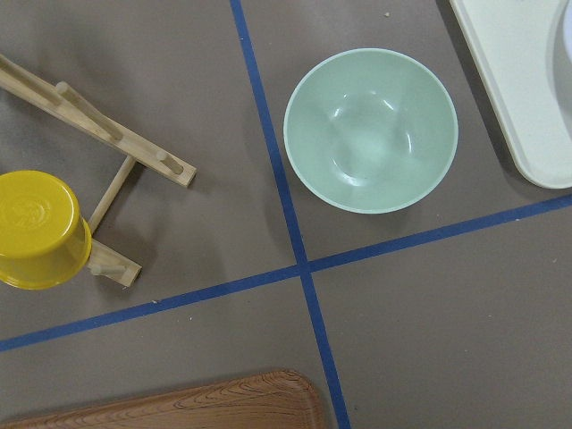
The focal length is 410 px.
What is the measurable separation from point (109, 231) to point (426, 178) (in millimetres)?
285

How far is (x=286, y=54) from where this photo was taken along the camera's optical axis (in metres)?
0.399

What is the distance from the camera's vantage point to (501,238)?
0.362 meters

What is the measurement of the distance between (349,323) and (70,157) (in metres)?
0.305

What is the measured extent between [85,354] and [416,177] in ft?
1.076

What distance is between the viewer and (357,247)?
0.369 m

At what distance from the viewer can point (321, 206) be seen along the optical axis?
1.233ft

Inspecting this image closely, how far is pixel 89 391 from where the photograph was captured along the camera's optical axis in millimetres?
368

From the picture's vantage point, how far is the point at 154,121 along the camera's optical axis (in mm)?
399

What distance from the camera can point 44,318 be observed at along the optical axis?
38.0 centimetres

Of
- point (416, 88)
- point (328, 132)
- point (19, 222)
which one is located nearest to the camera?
point (19, 222)

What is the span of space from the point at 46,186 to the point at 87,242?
6.8 centimetres

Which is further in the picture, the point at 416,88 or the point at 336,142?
the point at 336,142

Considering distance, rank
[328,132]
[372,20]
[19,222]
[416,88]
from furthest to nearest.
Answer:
[372,20] > [328,132] > [416,88] > [19,222]

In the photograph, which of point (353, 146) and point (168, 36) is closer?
point (353, 146)

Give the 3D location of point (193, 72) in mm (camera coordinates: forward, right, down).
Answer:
(403, -90, -140)

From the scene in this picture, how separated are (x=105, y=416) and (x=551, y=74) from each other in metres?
0.495

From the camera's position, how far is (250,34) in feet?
1.330

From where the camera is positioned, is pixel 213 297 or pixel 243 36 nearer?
pixel 213 297

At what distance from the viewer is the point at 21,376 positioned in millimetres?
374

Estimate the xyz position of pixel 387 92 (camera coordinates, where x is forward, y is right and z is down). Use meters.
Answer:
(0.355, 0.087, -0.106)

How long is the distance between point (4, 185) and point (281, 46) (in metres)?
0.264

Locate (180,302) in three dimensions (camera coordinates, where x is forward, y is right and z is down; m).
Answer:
(0.373, -0.095, 0.078)
